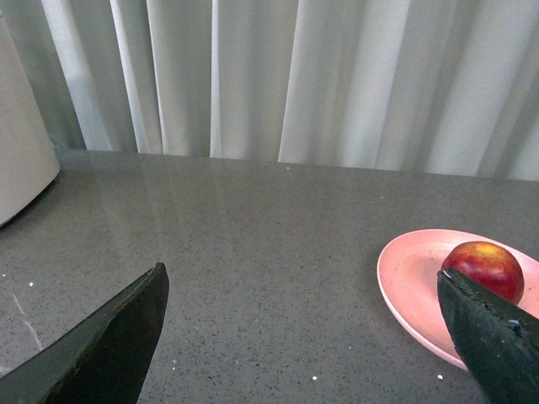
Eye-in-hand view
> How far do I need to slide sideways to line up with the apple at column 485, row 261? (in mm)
229 millimetres right
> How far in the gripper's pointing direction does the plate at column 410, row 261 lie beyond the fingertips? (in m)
0.287 metres
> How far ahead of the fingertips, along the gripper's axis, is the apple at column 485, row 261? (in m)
0.209 metres
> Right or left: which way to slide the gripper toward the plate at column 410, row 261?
Right
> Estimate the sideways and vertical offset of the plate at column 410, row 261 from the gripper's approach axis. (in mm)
188 millimetres right / 228 millimetres down
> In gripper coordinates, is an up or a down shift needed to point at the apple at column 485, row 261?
Down
